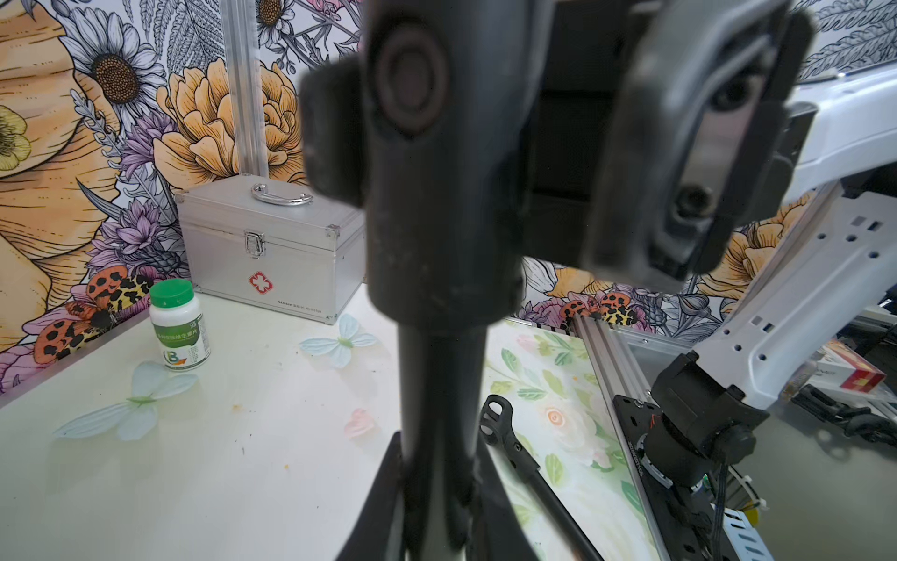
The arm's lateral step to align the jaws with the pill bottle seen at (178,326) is 31 cm left.
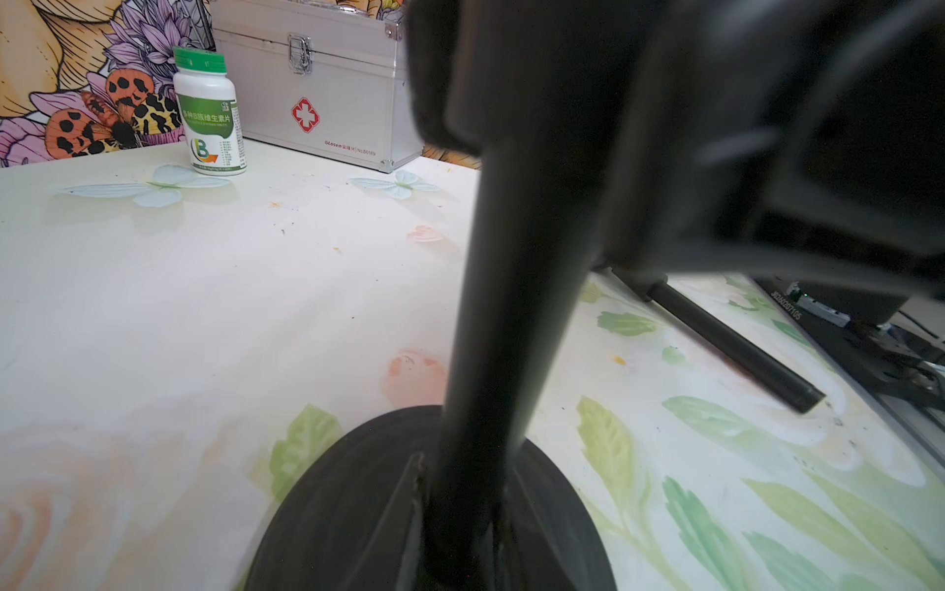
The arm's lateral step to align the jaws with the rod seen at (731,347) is 19 cm right.
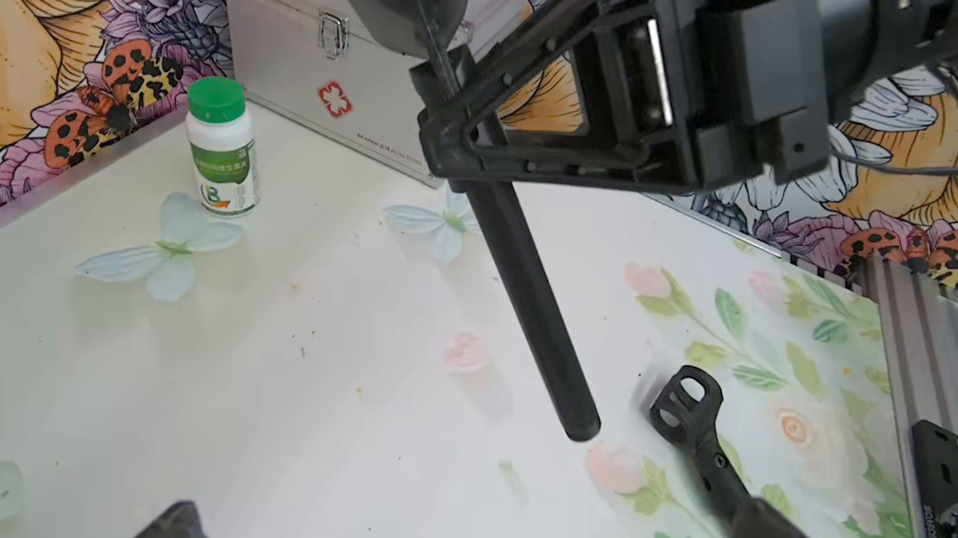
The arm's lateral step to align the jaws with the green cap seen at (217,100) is 20 cm left.
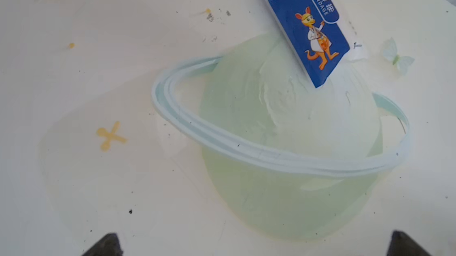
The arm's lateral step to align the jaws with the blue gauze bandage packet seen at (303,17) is 5 cm right.
